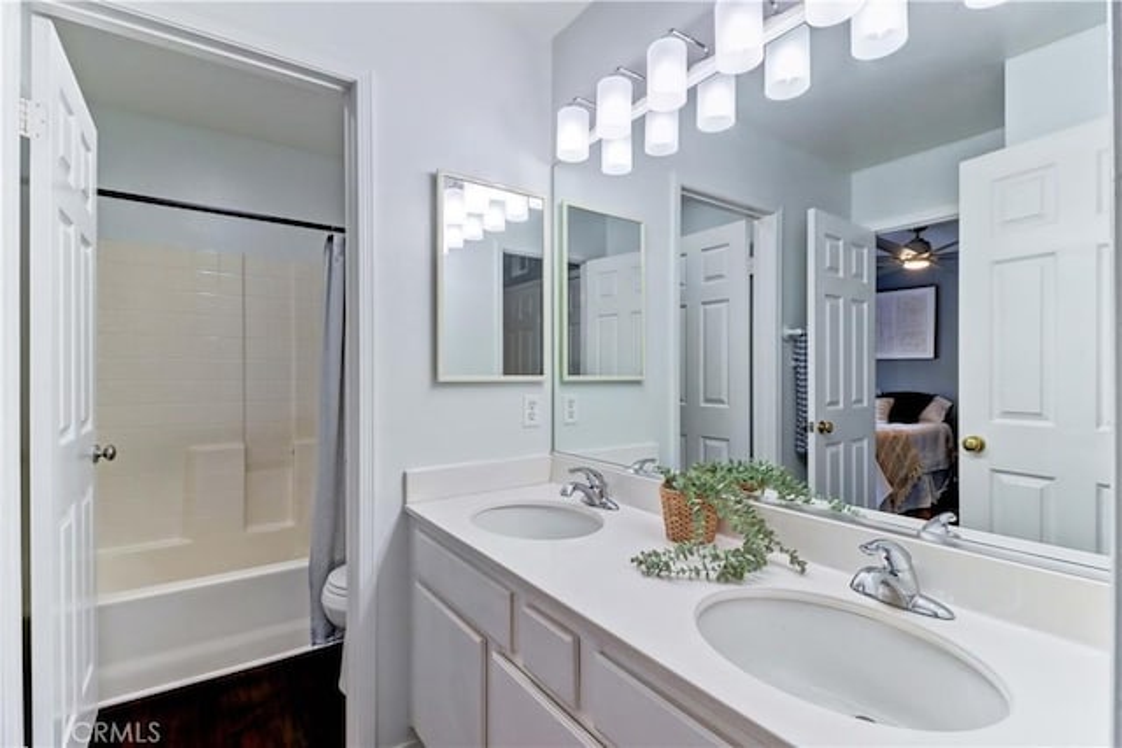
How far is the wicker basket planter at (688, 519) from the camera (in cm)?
127.5
